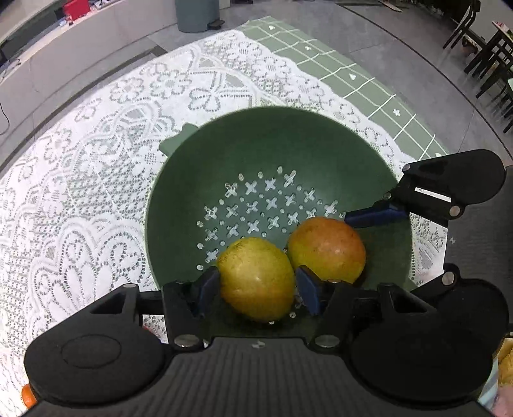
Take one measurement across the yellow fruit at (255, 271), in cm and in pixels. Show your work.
Actual span ≈ 6.1 cm
Endpoints: (251, 237), (262, 322)
Apparent span = sqrt((262 - 251)^2 + (322 - 237)^2) = 86 px
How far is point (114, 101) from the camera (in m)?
0.286
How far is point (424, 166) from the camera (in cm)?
13.6
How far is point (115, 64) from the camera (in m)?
0.908
